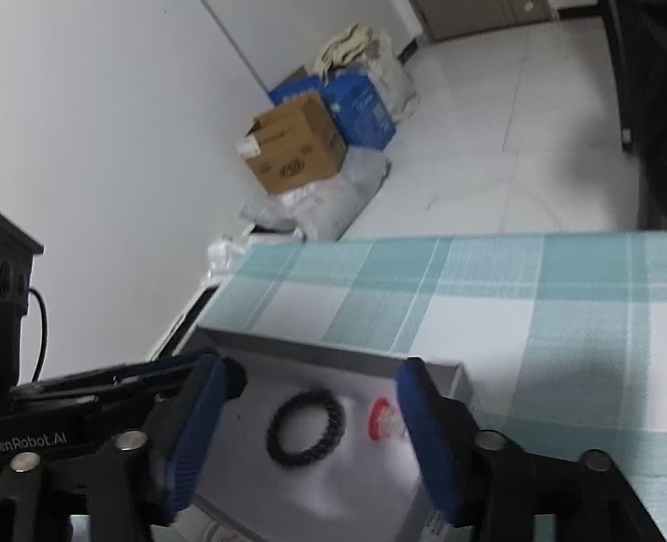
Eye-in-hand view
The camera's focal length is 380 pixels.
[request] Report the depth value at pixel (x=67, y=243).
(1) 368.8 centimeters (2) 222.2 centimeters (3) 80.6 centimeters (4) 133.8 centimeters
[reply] (3)
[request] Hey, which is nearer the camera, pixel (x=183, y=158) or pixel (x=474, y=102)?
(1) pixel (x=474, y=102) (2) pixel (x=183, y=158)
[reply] (2)
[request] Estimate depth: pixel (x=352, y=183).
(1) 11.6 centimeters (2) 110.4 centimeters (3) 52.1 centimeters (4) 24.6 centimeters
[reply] (2)
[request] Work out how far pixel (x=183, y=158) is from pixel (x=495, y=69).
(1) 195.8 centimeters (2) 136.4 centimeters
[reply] (2)
